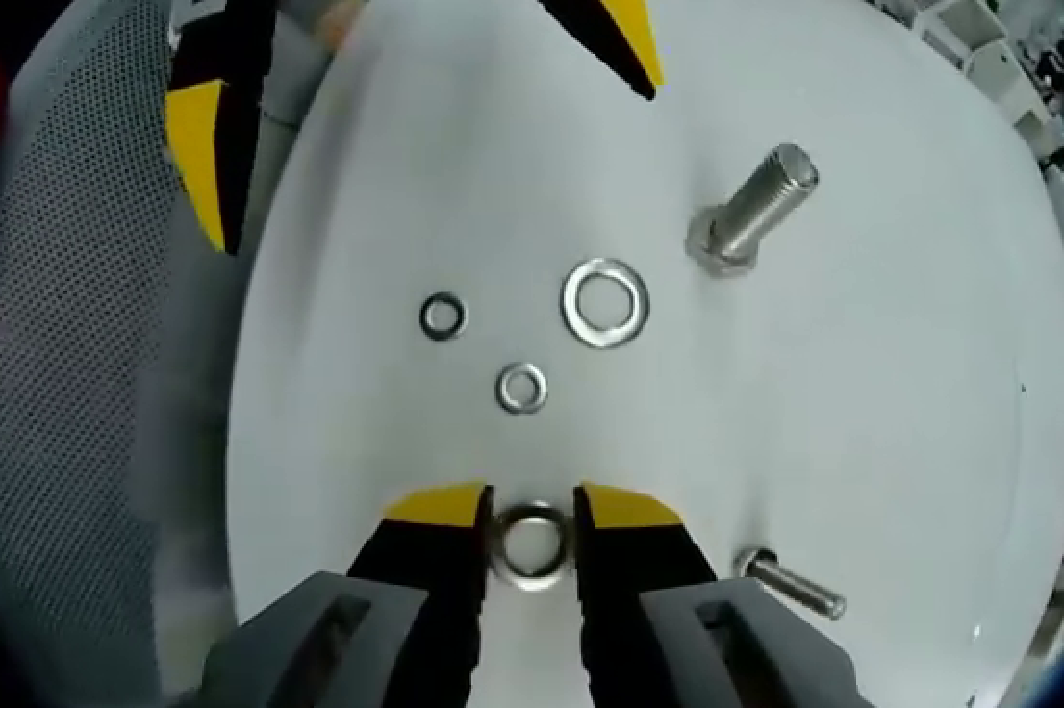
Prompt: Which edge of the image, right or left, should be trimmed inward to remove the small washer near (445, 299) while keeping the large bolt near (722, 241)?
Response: left

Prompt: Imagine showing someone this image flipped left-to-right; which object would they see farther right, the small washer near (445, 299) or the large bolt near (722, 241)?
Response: the small washer

